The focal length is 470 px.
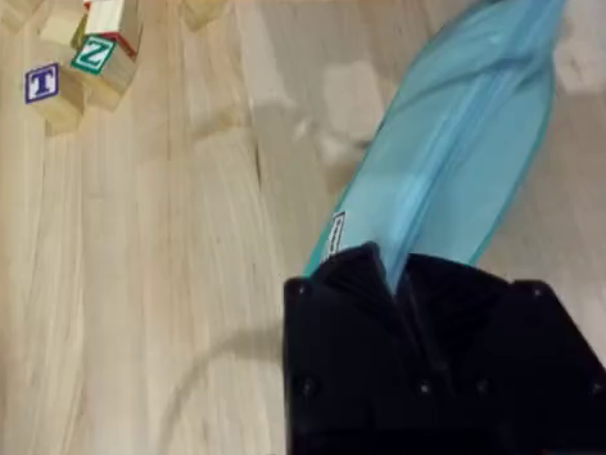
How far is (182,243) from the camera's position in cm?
32.0

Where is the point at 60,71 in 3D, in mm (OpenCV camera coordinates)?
(-183, -118, 346)

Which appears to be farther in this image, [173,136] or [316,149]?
[173,136]

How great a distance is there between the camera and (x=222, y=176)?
12.94 inches

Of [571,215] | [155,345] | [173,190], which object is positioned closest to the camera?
[571,215]

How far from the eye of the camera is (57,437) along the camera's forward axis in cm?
29.8

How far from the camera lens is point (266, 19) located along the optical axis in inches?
14.15

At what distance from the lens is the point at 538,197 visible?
0.947 ft

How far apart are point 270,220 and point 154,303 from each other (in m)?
0.097

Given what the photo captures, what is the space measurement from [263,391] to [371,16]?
27.0 centimetres

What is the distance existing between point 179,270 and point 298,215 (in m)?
0.090

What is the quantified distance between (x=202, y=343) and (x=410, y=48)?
245 mm

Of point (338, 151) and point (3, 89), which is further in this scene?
point (3, 89)

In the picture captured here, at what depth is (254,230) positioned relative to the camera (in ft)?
1.027

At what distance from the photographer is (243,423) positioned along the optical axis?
0.280 m

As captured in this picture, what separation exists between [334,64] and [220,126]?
3.67 inches

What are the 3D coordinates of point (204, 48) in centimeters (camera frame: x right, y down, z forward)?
(-7.7, -14.0, 36.3)

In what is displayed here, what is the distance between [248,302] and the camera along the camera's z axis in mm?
300

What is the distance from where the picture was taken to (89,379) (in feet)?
0.999

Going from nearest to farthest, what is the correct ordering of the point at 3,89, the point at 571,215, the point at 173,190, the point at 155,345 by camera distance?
the point at 571,215 → the point at 155,345 → the point at 173,190 → the point at 3,89

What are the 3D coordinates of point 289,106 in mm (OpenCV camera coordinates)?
(-10, -87, 335)

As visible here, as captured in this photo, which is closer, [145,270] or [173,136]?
[145,270]

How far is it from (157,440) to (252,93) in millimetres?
244
